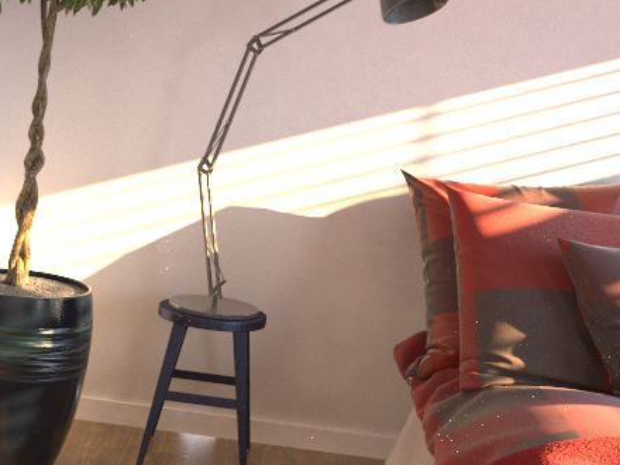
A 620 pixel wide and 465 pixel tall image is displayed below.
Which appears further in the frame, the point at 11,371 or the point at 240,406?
the point at 240,406

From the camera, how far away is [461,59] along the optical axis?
13.2ft

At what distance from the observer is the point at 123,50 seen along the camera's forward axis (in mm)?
4003

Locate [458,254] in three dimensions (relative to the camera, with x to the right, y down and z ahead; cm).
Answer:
(42, 6, 352)

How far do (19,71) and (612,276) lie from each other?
1974 millimetres

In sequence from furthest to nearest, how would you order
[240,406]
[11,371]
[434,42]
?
1. [434,42]
2. [240,406]
3. [11,371]

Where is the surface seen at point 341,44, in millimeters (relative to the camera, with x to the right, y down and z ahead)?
(101, -603, 4009)

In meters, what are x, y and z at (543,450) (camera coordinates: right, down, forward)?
(0.47, 0.44, 2.54)

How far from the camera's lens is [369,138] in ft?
13.3

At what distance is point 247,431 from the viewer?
159 inches

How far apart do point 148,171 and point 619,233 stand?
4.91 feet

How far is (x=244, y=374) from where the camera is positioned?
373 centimetres

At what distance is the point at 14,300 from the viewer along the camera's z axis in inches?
131

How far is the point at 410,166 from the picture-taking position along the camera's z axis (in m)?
4.06

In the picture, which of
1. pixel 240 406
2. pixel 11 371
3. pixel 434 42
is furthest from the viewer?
pixel 434 42

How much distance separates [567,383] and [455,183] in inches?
31.1

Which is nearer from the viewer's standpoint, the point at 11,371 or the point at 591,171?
the point at 11,371

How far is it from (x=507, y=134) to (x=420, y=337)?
0.72 meters

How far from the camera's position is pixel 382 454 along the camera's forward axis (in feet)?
13.7

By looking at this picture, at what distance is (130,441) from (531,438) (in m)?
1.59

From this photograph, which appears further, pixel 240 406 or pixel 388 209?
pixel 388 209

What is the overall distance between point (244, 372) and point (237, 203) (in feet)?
2.03

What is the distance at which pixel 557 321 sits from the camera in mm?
3372
